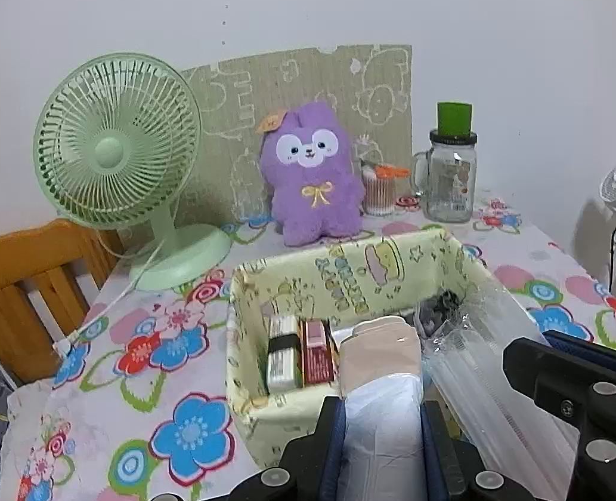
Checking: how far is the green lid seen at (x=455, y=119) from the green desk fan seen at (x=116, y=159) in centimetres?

Approximately 44.2 cm

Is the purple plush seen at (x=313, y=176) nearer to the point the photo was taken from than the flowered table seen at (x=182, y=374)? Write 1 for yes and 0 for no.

0

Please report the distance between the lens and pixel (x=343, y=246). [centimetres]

Approximately 31.5 cm

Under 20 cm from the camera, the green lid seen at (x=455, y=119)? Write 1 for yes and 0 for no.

0

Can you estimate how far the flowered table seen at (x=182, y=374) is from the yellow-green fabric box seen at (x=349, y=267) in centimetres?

Approximately 19.9 cm

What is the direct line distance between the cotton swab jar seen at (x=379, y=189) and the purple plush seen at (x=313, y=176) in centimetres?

Approximately 12.0 cm

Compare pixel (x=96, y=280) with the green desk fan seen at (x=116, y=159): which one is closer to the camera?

The green desk fan seen at (x=116, y=159)

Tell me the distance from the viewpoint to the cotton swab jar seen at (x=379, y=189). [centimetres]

Approximately 57.3 cm

